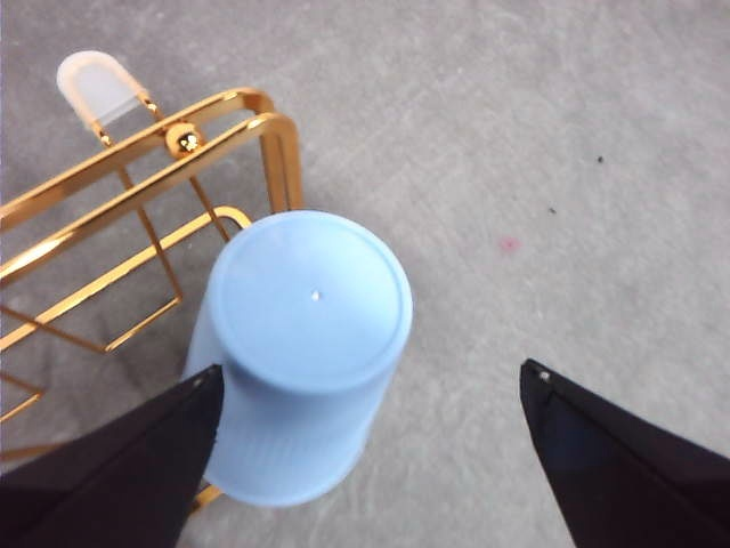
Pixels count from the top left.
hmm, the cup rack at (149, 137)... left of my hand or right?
I'm going with left.
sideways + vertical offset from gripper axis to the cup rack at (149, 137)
Shift 0.053m left and 0.059m up.
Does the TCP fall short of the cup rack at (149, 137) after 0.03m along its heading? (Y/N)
N
